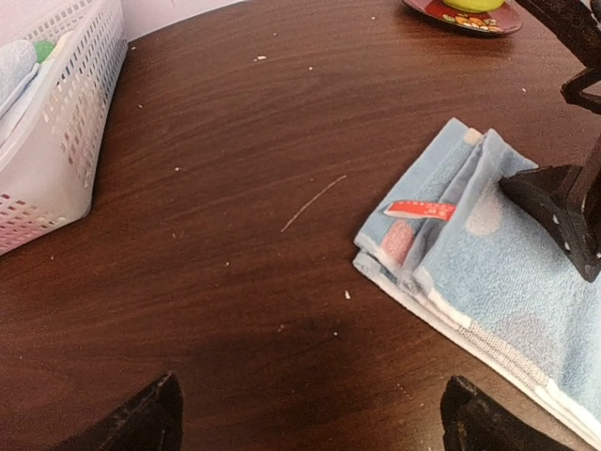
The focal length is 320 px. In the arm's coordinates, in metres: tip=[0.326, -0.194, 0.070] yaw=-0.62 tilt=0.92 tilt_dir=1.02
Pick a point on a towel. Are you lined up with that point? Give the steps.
Towel: at (481, 272)
Where the gripper would land if it went straight down: (322, 396)
Gap right in the picture ~ 0.086 m
Gap up in the picture ~ 0.057 m
Picture right, in the arm's axes = (cos(yaw), sin(yaw)) = (cos(-0.62), sin(-0.62)) = (0.814, -0.581)
Picture up, in the arm's axes = (-sin(yaw), cos(yaw)) = (0.581, 0.814)
Move = gap right * picture right + gap up * picture up = 0.086 * (0.814, -0.581) + 0.057 * (0.581, 0.814) = (0.103, -0.004) m
Target = tip + move = (0.326, -0.194) + (0.103, -0.004) = (0.429, -0.198) m
Length of the move = sqrt(0.103**2 + (-0.004)**2) = 0.103 m
Lined up (within 0.02 m)? 0.103 >= 0.02, so no
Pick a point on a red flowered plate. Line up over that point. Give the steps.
Red flowered plate: at (503, 21)
Where the gripper would land if it went straight down: (322, 396)
Gap right in the picture ~ 0.227 m
Gap up in the picture ~ 0.355 m
Picture right, in the arm's axes = (cos(yaw), sin(yaw)) = (cos(-0.62), sin(-0.62)) = (0.814, -0.581)
Picture up, in the arm's axes = (-sin(yaw), cos(yaw)) = (0.581, 0.814)
Move = gap right * picture right + gap up * picture up = 0.227 * (0.814, -0.581) + 0.355 * (0.581, 0.814) = (0.391, 0.157) m
Target = tip + move = (0.326, -0.194) + (0.391, 0.157) = (0.717, -0.037) m
Length of the move = sqrt(0.391**2 + 0.157**2) = 0.421 m
Already lined up (within 0.02 m)? 0.421 >= 0.02, so no
